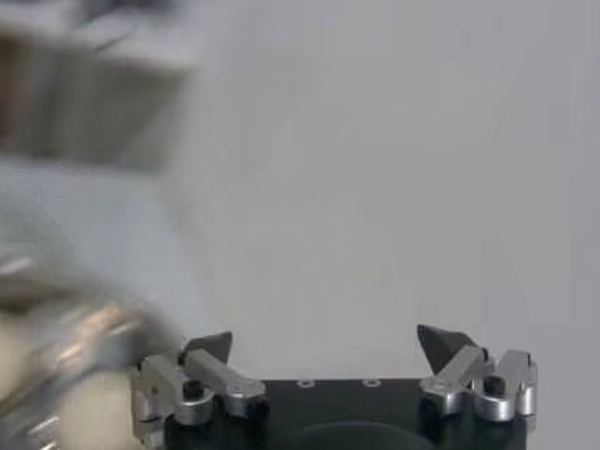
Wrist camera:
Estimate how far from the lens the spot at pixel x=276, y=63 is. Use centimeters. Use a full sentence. From the viewpoint of this photo, the spot at pixel x=276, y=63 is 61.9 cm away.
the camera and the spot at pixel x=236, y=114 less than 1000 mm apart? yes
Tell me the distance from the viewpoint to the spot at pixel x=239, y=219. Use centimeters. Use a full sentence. The spot at pixel x=239, y=219 is at a depth of 67.7 cm.
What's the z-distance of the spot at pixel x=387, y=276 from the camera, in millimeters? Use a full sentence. The camera is separated from the spot at pixel x=387, y=276 by 474 mm.
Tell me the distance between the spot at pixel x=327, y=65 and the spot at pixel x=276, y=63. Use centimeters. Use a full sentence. The actual distance between the spot at pixel x=327, y=65 and the spot at pixel x=276, y=63 is close to 10.1 cm.
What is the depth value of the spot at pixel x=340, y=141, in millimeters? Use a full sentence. The z-distance from the camera to the spot at pixel x=340, y=141 is 530 mm.
